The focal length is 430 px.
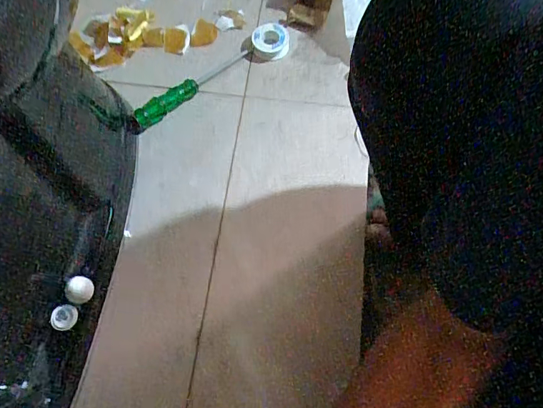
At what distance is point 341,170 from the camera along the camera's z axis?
53.6 cm

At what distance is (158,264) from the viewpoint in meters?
0.495

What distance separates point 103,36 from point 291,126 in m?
0.297

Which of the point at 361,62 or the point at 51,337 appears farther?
the point at 51,337

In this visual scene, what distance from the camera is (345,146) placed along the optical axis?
1.861 ft

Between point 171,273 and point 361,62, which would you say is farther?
point 171,273

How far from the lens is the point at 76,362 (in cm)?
43.1

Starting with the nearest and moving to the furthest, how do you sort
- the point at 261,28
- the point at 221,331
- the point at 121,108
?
the point at 221,331
the point at 121,108
the point at 261,28

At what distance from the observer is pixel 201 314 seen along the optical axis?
48.3 cm

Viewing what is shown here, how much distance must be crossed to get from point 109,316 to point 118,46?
37.1cm

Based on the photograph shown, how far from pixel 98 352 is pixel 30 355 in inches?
2.42

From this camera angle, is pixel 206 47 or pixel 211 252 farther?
pixel 206 47

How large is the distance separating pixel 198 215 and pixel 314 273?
0.492ft

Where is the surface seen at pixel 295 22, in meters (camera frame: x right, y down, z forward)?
(0.035, -0.262, 0.627)

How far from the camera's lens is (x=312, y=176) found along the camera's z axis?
0.533 metres

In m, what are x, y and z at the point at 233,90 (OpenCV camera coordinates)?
(-0.052, -0.154, 0.590)

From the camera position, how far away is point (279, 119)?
0.560 meters

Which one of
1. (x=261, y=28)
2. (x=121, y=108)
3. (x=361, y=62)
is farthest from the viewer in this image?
(x=261, y=28)

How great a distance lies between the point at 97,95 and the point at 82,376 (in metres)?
0.307

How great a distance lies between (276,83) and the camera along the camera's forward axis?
58.1cm

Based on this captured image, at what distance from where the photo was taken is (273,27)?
61.3 centimetres

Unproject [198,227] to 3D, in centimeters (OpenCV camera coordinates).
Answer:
(-8.6, 2.8, 50.9)
